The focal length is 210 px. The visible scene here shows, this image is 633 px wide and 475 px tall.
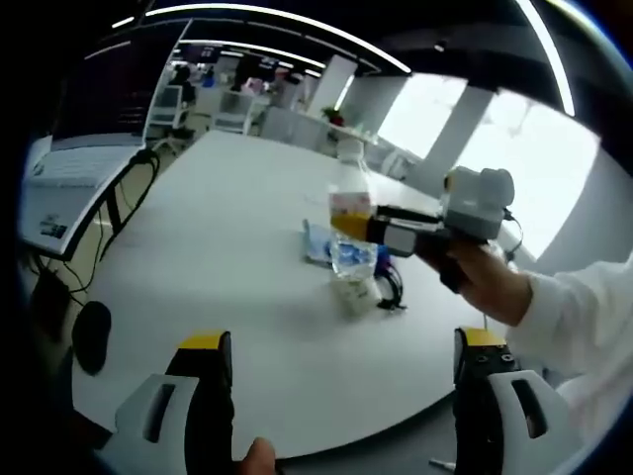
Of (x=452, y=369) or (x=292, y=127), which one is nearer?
(x=452, y=369)

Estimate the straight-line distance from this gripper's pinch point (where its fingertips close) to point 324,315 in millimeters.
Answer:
217

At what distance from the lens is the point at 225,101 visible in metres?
1.744

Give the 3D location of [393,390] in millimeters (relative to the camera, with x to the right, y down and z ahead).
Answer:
(86, 226, 259)

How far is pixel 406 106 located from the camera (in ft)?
11.529

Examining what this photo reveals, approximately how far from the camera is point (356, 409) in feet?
0.718

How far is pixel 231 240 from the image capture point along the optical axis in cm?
36.3

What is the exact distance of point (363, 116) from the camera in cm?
475.6

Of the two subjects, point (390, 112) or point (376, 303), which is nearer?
point (376, 303)

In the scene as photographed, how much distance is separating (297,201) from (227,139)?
0.570 metres

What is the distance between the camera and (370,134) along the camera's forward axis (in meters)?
3.425

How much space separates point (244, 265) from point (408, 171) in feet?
10.534

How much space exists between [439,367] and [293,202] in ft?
1.762

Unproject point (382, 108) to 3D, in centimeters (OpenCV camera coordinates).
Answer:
(106.6, -322.8, 418.7)

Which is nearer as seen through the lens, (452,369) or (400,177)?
(452,369)

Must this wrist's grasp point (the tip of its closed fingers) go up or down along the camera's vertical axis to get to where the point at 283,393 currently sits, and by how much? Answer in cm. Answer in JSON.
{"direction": "down", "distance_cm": 13.4}

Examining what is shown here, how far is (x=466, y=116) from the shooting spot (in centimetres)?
233.3

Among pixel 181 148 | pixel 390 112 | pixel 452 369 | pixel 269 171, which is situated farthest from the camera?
pixel 390 112

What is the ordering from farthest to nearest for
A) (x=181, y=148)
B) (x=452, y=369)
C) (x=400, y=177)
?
(x=400, y=177) > (x=181, y=148) > (x=452, y=369)

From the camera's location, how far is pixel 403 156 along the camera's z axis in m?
2.950

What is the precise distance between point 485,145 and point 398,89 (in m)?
2.802

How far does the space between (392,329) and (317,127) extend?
1.366 m

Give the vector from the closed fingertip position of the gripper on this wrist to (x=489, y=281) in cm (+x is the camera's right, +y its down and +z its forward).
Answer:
(16.1, -1.1, 5.1)

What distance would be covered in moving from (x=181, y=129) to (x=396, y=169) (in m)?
3.422

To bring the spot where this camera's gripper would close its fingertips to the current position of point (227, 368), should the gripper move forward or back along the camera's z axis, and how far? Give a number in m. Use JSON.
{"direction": "back", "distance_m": 0.044}

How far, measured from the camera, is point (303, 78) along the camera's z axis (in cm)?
199.3

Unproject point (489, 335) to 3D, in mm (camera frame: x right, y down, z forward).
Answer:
(82, 50, 83)
